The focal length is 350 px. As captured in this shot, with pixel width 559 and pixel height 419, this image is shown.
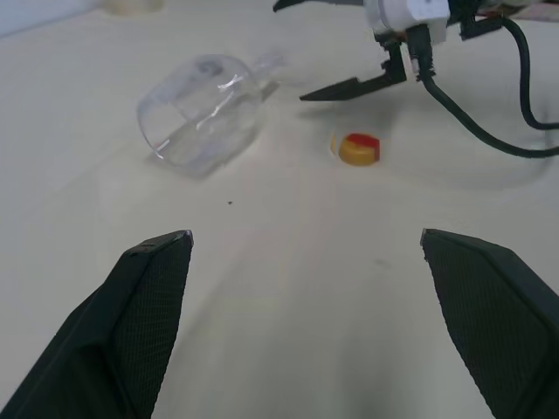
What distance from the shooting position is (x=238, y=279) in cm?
18.6

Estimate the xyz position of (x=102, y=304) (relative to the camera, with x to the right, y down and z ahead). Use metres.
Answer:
(-0.032, 0.017, 0.062)

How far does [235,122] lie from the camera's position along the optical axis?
0.30 metres

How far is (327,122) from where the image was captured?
0.993 ft

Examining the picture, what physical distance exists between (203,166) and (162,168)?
0.03m

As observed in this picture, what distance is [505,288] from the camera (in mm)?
66

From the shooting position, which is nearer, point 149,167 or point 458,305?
point 458,305

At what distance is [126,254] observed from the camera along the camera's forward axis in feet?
0.25

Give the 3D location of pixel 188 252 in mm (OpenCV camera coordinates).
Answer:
(-27, 12, 101)

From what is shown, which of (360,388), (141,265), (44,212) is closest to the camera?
(141,265)

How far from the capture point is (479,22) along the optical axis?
0.739 feet

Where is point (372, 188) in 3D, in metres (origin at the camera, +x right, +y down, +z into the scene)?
(0.066, -0.016, 0.242)

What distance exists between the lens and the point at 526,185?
23.7 cm

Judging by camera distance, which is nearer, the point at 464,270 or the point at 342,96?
the point at 464,270

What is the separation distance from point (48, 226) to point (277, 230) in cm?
14.7

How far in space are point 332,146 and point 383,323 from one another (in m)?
0.16

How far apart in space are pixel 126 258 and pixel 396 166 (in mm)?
226

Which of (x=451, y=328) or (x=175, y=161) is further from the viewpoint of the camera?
(x=175, y=161)

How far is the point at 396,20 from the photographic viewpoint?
194mm

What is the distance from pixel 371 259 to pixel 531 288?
128mm

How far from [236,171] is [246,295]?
0.11 metres

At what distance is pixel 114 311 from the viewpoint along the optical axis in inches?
2.41

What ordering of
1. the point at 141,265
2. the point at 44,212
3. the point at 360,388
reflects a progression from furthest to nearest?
1. the point at 44,212
2. the point at 360,388
3. the point at 141,265
